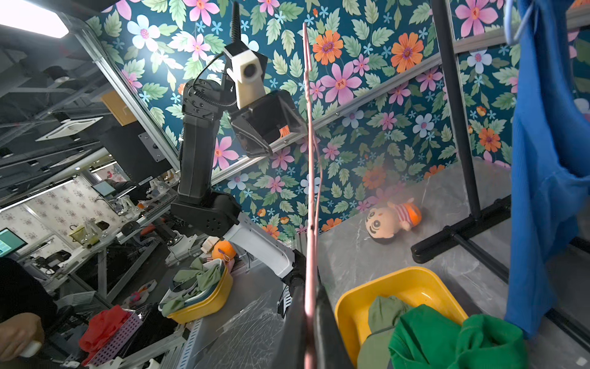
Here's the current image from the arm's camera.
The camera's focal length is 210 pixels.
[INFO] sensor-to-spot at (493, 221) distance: 55 centimetres
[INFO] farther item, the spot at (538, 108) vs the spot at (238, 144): the spot at (238, 144)
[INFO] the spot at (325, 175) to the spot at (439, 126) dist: 49 centimetres
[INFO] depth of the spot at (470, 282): 47 centimetres
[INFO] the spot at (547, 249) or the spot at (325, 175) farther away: the spot at (325, 175)
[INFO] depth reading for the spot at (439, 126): 83 centimetres
